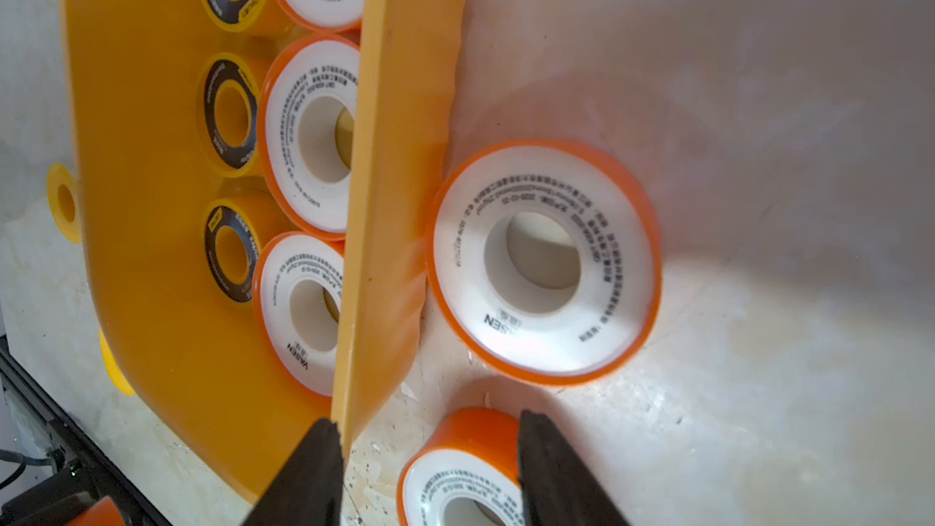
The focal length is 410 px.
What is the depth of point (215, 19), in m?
0.197
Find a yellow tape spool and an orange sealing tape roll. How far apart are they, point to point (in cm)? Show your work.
Yellow tape spool: at (61, 180), depth: about 30.8 cm
Orange sealing tape roll: at (310, 86), depth: about 16.3 cm
Offset in the image plane: about 23.0 cm
Depth offset = 30.8 - 16.3 = 14.5 cm
Straight-line distance = sqrt(offset in the image plane^2 + depth offset^2) = sqrt(23.0^2 + 14.5^2) = 27.2 cm
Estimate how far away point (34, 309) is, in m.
0.475
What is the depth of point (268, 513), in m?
0.067
